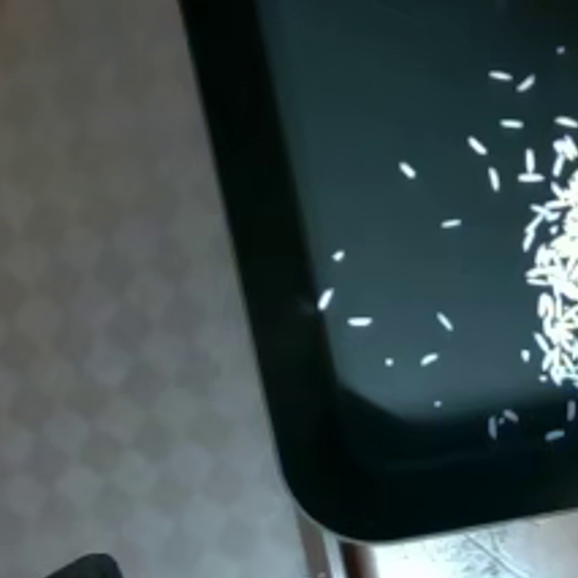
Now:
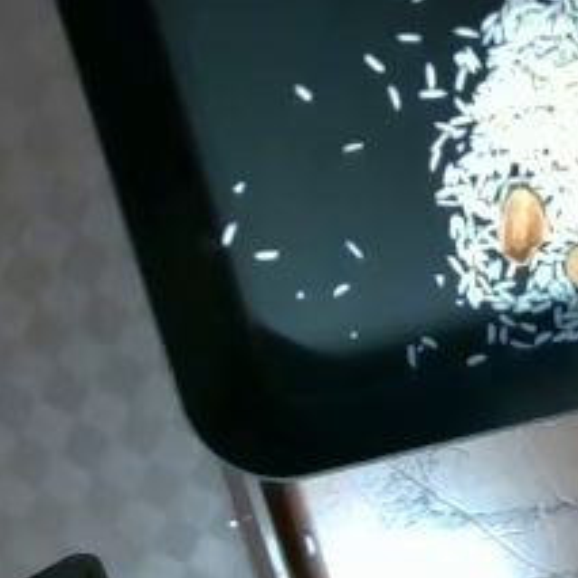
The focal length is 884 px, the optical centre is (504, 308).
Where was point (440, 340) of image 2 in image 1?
[521, 414]
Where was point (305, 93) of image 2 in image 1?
[409, 170]
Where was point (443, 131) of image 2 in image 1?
[538, 213]
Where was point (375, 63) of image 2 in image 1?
[478, 146]
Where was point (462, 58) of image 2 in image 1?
[561, 146]
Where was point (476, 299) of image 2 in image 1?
[559, 376]
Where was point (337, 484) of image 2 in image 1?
[409, 549]
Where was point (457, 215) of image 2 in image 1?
[546, 294]
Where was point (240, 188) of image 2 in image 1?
[339, 256]
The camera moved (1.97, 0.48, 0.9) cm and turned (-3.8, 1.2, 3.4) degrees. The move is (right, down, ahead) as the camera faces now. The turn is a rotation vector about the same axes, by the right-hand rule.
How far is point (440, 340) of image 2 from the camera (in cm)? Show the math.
Match in image 1: (521, 414)
Lens distortion: small
Without the rotation = (521, 414) rotated by (3.8, -1.2, -3.4) degrees = (507, 354)
Parallax in x = 507 - 440 = 67 px
Pixels from centre = 507 - 504 = 3 px
Depth = (focal length * move right - pixels from centre * move ahead) / parallax = (884 * 1.97 - 3 * 0.9) / 67 = (1741.48 - 2.7) / 67 = 1738.78 / 67 = 26.0 cm
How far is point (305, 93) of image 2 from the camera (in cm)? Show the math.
Match in image 1: (409, 170)
Lens distortion: small
Without the rotation = (409, 170) rotated by (3.8, -1.2, -3.4) degrees = (379, 115)
Parallax in x = 379 - 305 = 74 px
Pixels from centre = 379 - 504 = -125 px
Depth = (focal length * move right - pixels from centre * move ahead) / parallax = (884 * 1.97 - (-125) * 0.9) / 74 = (1741.48 - (-112.5)) / 74 = 1853.98 / 74 = 25.1 cm
